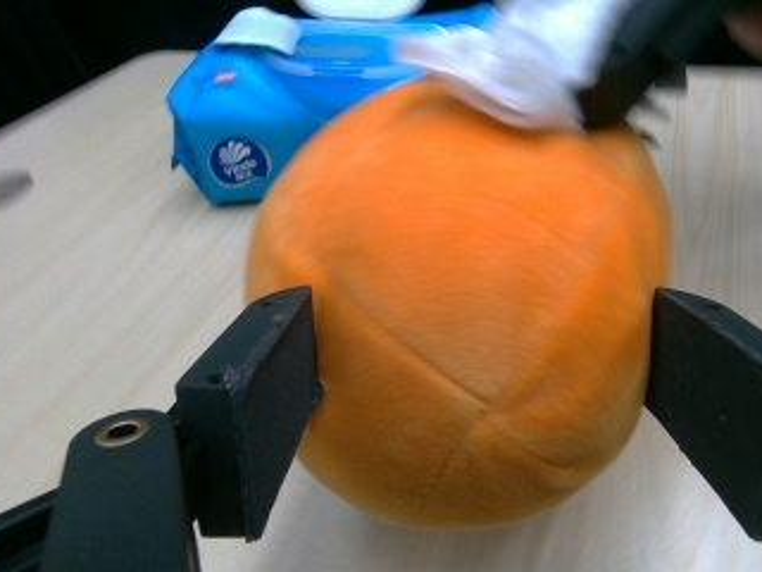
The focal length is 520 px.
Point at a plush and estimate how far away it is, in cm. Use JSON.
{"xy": [467, 232], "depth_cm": 8.5}
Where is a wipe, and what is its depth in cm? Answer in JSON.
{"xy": [515, 65], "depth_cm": 10.6}
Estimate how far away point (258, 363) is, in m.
0.068
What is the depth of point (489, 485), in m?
0.084
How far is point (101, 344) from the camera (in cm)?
24.3
